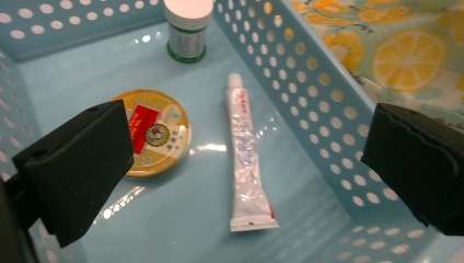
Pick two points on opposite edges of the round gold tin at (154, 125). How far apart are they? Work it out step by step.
Physical span ≈ 6.8 cm
Edges: (148, 89), (162, 173)
Apparent span = √((162 − 148)² + (173 − 89)²) = 85 px
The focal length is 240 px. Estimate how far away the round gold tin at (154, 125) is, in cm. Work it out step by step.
Depth = focal length × physical span / apparent span = 240 × 6.8 / 85 = 19.2 cm
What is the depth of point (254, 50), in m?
0.227
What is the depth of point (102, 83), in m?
0.215
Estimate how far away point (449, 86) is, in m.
0.185
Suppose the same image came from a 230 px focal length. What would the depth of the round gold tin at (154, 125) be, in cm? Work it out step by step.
Depth = focal length × physical span / apparent span = 230 × 6.8 / 85 = 18.4 cm
